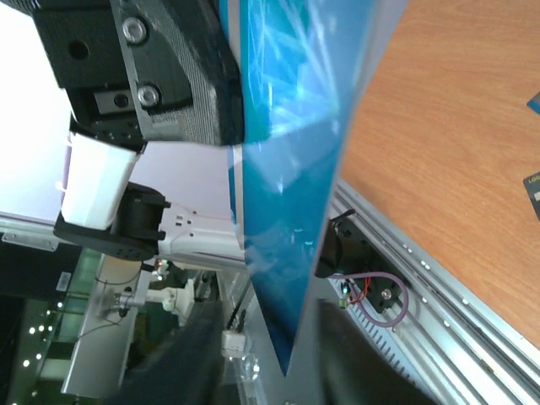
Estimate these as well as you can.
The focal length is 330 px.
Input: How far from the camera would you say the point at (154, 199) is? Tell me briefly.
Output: It's 45.2 cm away.
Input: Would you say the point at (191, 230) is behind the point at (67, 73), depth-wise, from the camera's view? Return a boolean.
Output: true
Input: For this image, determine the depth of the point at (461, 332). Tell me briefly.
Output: 39.2 cm from the camera.
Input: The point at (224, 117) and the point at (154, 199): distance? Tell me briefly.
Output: It comes to 41.2 cm.
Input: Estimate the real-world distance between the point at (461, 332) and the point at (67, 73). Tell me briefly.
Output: ~45.7 cm
